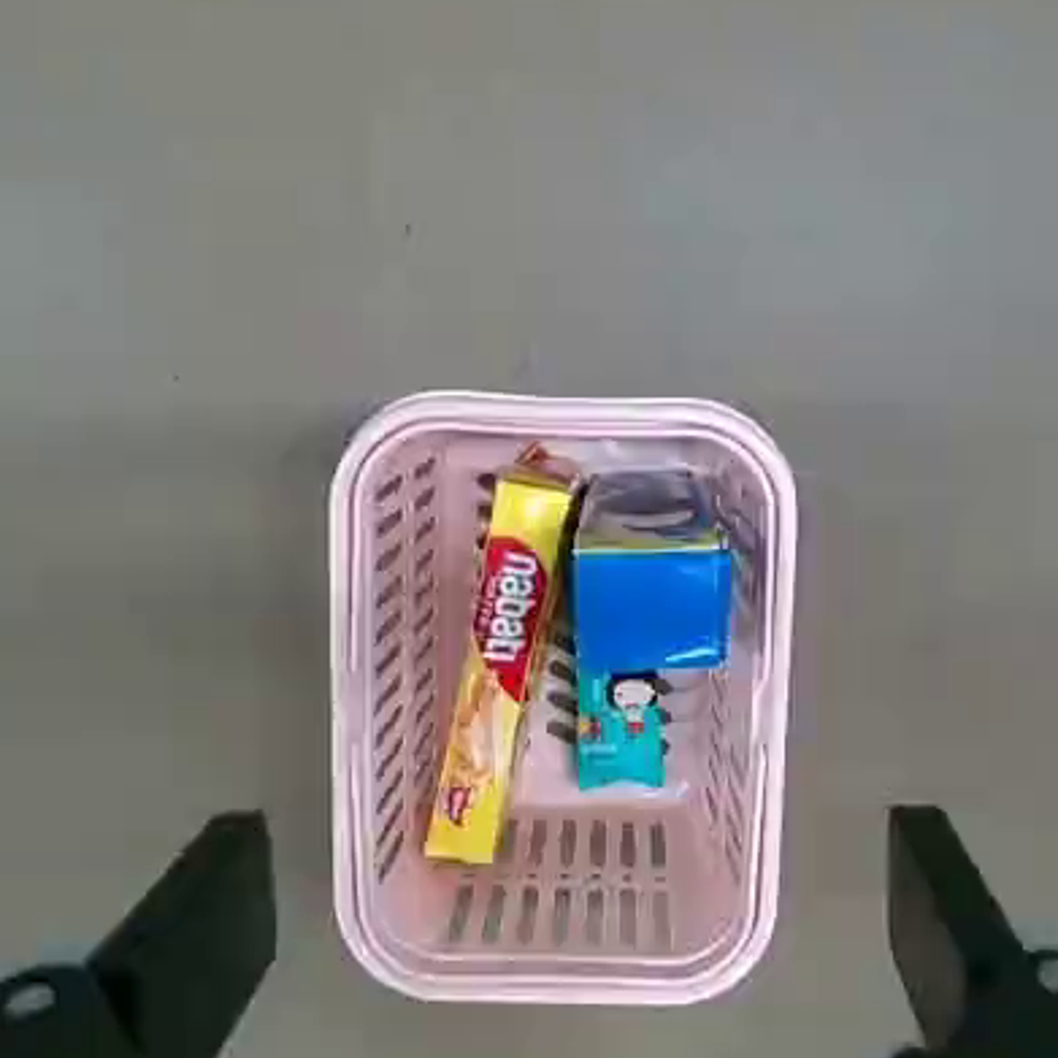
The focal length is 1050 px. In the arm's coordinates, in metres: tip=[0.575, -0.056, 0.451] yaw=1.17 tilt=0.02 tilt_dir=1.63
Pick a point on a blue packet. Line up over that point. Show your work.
Blue packet: at (653, 577)
Where the gripper would land: (624, 457)
Gap right in the image ≈ 0.013 m
Gap up in the image ≈ -0.029 m
Image right, in the arm's axes = (cos(yaw), sin(yaw)) = (cos(1.17), sin(1.17)) = (0.390, 0.921)
Image up, in the arm's axes = (-sin(yaw), cos(yaw)) = (-0.921, 0.390)
Move = gap right × image right + gap up × image up = 0.013 × (0.390, 0.921) + (-0.029) × (-0.921, 0.390) = (0.032, 0.001) m
Target = tip + move = (0.575, -0.056) + (0.032, 0.001) = (0.607, -0.055) m
Distance to move = √(0.032² + 0.001²) = 0.032 m
Lined up already (within 0.02 m)? 0.032 ≥ 0.02, so no
